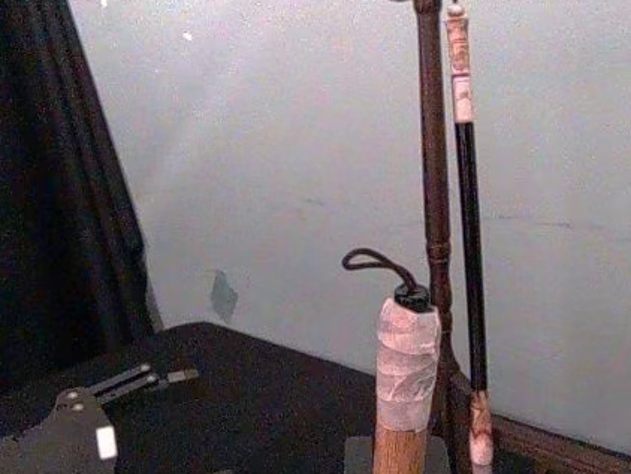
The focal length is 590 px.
**Question:** Need depth of pixel (x=434, y=250) from the camera. Tell me briefly.
**Answer:** Roughly 11.9 inches.

**Question:** how much further back is pixel (x=262, y=184) compared to pixel (x=408, y=259)
Tell me briefly.
**Answer:** Just about 5.1 inches.

**Question:** Does pixel (x=135, y=193) sit beyond the 20 inches mark from the camera? (Y/N)
**Answer:** Y

